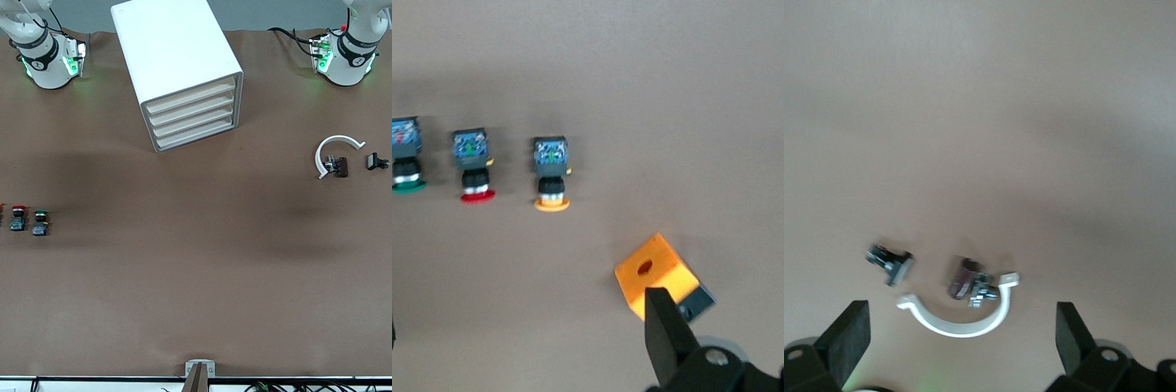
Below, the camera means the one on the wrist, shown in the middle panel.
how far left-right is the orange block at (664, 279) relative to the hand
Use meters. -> right: 0.136 meters
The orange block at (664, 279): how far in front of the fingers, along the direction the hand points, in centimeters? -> 26.8 centimeters
